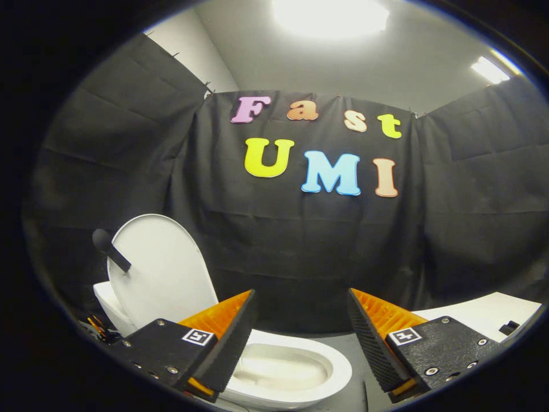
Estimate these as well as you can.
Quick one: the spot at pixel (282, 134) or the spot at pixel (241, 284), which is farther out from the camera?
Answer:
The spot at pixel (282, 134)
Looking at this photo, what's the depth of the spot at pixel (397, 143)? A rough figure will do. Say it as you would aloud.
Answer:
One thousand one hundred thirty-nine millimetres
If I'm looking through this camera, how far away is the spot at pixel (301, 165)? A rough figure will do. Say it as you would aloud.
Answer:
One thousand one hundred fifty-nine millimetres
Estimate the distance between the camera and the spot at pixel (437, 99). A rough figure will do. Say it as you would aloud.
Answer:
One thousand eighty-eight millimetres
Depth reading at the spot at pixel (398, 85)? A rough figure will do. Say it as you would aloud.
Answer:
One thousand two hundred sixty-eight millimetres
